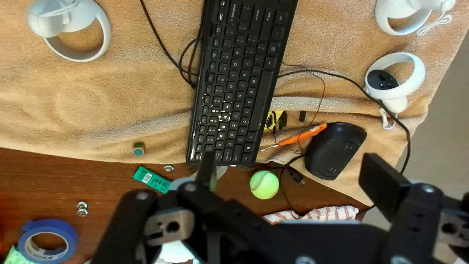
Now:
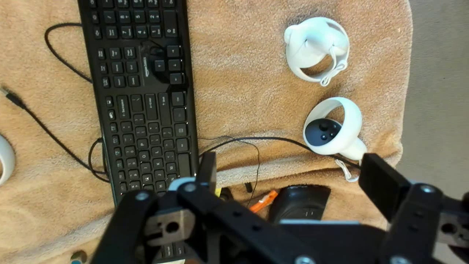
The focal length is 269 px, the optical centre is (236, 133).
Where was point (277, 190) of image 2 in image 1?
[326, 124]
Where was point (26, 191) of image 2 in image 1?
[110, 73]
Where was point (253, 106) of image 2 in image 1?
[332, 43]
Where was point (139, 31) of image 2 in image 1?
out of view
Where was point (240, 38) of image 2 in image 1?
out of view
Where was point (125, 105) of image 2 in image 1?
[235, 11]
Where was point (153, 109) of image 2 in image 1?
[257, 22]
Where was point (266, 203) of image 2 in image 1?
[313, 133]
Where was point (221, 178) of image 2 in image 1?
[288, 103]
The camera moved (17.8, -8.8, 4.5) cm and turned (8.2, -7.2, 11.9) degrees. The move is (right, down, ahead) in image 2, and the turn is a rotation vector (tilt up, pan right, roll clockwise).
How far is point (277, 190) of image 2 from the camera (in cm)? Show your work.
In image 1: (326, 124)
Lens distortion: small
With the camera's turn undone = (326, 124) rotated by (-8.2, 7.2, -11.9) degrees = (365, 140)
Shift in x = 365 - 277 = 88 px
Pixels from centre = 365 - 236 = 129 px
Depth = (focal length * move right - pixels from centre * move ahead) / shift = (269 * 17.8 - 129 * 4.5) / 88 = (4788.2 - 580.5) / 88 = 4207.7 / 88 = 47.8 cm
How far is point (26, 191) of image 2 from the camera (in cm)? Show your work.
In image 1: (110, 73)
Lens distortion: small
With the camera's turn undone = (110, 73) rotated by (-8.2, 7.2, -11.9) degrees = (145, 136)
Shift in x = 145 - 26 = 119 px
Pixels from centre = 145 - 236 = -91 px
Depth = (focal length * move right - pixels from centre * move ahead) / shift = (269 * 17.8 - (-91) * 4.5) / 119 = (4788.2 - (-409.5)) / 119 = 5197.7 / 119 = 43.7 cm
